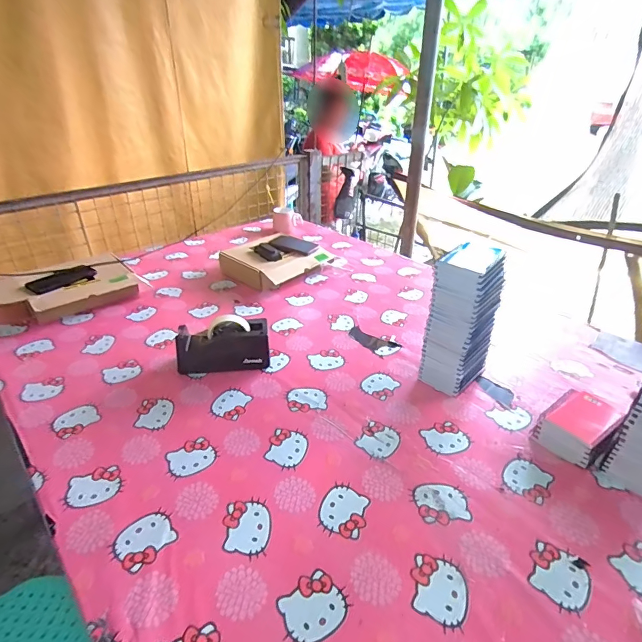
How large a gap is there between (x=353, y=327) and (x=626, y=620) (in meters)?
0.750

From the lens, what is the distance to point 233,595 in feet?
1.760

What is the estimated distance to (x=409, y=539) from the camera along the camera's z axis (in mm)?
604

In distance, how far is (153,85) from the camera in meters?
1.704

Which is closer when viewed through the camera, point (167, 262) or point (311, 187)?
point (167, 262)

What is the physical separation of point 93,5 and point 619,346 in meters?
1.969

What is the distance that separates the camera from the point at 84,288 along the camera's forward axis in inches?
45.34

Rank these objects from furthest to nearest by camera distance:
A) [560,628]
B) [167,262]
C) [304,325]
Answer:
[167,262]
[304,325]
[560,628]

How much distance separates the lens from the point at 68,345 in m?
1.017

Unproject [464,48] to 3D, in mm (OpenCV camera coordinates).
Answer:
(721, -1366, 2082)

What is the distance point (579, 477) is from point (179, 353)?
2.600ft

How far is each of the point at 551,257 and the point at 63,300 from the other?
1760 mm

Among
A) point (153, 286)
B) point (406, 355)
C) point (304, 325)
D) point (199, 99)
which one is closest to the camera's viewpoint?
point (406, 355)

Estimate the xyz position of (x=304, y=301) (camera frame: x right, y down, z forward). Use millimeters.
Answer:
(-48, -58, 1233)

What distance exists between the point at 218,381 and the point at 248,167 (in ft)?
3.933

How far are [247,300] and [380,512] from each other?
757mm

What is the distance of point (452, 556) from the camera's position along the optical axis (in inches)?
23.05

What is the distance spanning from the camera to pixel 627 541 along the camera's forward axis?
607 millimetres

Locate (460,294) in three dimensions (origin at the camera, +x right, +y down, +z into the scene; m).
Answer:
(0.254, -0.048, 0.758)

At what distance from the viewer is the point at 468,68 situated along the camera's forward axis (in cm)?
224.8

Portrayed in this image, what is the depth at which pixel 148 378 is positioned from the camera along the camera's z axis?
909mm

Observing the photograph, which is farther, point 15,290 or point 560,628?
point 15,290

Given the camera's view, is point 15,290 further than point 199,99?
No
